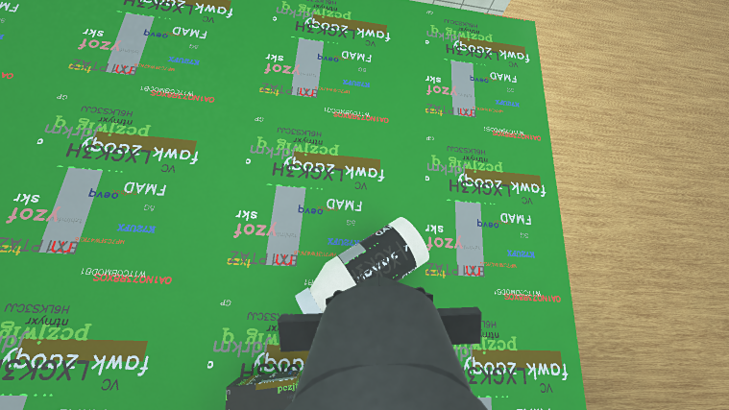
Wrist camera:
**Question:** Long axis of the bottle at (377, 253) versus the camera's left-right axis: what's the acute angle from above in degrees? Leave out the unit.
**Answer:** 32

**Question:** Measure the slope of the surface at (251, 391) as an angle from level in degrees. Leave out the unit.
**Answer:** 0

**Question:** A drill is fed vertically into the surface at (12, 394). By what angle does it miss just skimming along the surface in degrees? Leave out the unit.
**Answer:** 90

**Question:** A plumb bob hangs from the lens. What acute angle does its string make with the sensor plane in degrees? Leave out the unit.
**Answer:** 72

